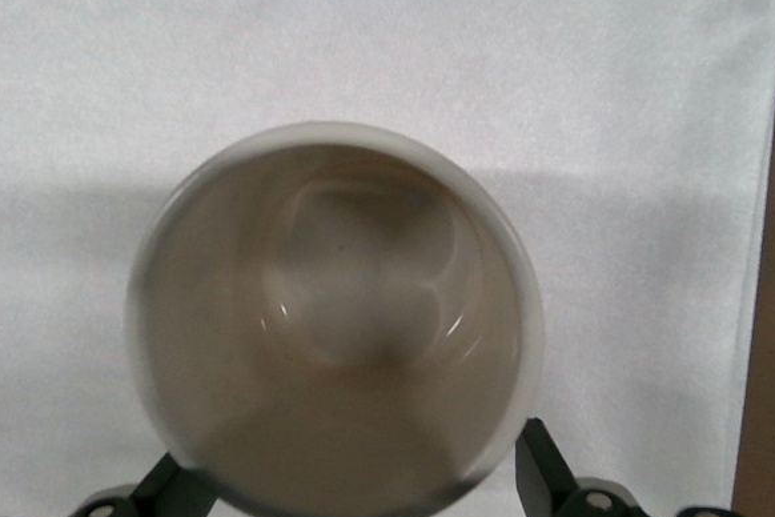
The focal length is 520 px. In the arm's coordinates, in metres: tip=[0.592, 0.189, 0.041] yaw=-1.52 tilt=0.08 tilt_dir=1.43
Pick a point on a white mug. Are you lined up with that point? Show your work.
White mug: pixel (336, 339)
Going straight down, the gripper lands at: (368, 428)
Gap right in the image ≈ -0.013 m
Gap up in the image ≈ 0.024 m
Image right, in the arm's axes = (cos(yaw), sin(yaw)) = (cos(-1.52), sin(-1.52)) = (0.051, -0.999)
Image up, in the arm's axes = (-sin(yaw), cos(yaw)) = (0.999, 0.051)
Move = gap right · image right + gap up · image up = -0.013 · (0.051, -0.999) + 0.024 · (0.999, 0.051) = (0.023, 0.014) m
Target = tip + move = (0.592, 0.189) + (0.023, 0.014) = (0.615, 0.203) m
Length of the move = √(0.023² + 0.014²) = 0.027 m
Lined up (within 0.02 m)? 0.027 ≥ 0.02, so no
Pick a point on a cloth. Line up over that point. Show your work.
Cloth: pixel (587, 64)
Going straight down, the gripper lands at: (368, 428)
Gap right in the image ≈ 0.074 m
Gap up in the image ≈ 0.117 m
Image right, in the arm's axes = (cos(yaw), sin(yaw)) = (cos(-1.52), sin(-1.52)) = (0.051, -0.999)
Image up, in the arm's axes = (-sin(yaw), cos(yaw)) = (0.999, 0.051)
Move = gap right · image right + gap up · image up = 0.074 · (0.051, -0.999) + 0.117 · (0.999, 0.051) = (0.121, -0.068) m
Target = tip + move = (0.592, 0.189) + (0.121, -0.068) = (0.713, 0.121) m
Length of the move = √(0.121² + (-0.068)²) = 0.139 m
Lined up before the move (within 0.02 m)? 0.139 ≥ 0.02, so no
